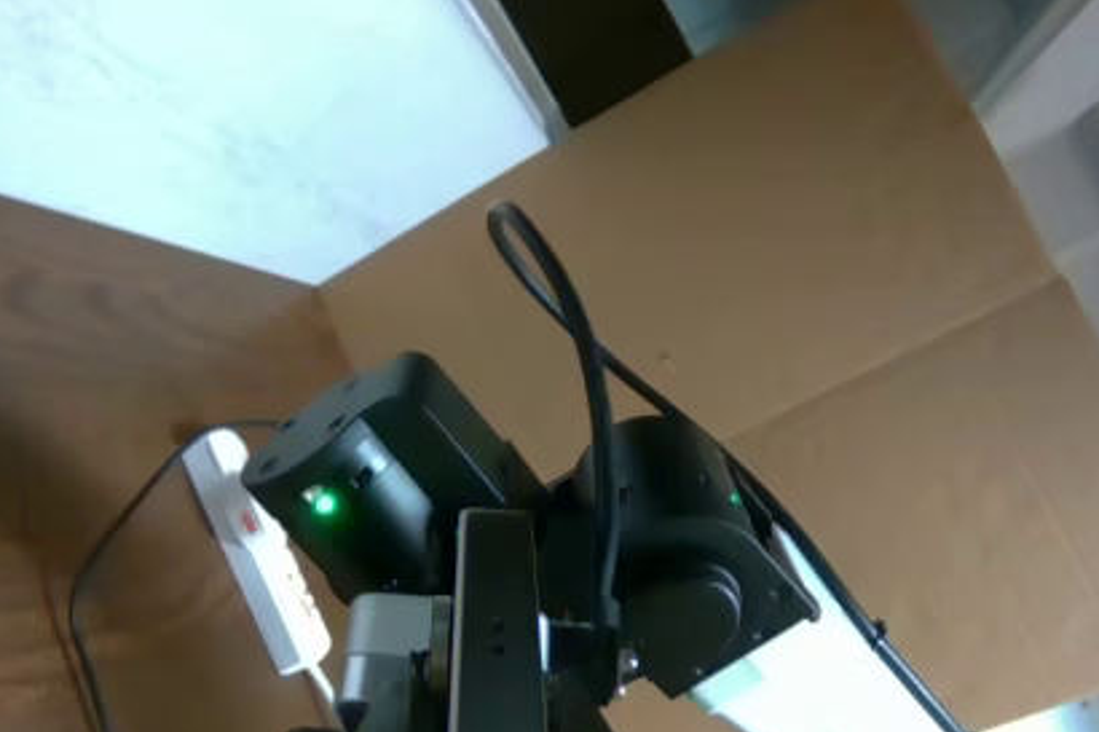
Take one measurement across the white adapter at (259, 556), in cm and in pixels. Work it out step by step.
Real size ~ 20.5 cm
Opposite edges: (207, 441), (311, 670)
Apparent size = sqrt((311 - 207)**2 + (670 - 441)**2) = 252 px
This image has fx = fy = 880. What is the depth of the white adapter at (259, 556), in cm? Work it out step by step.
Distance from the camera = focal length * real size / apparent size = 880 * 20.5 / 252 = 71.6 cm
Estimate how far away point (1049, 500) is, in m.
0.91
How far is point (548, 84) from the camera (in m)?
1.01
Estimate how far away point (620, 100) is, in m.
1.05
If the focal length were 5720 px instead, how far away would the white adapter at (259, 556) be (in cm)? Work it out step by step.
Distance from the camera = focal length * real size / apparent size = 5720 * 20.5 / 252 = 465.3 cm
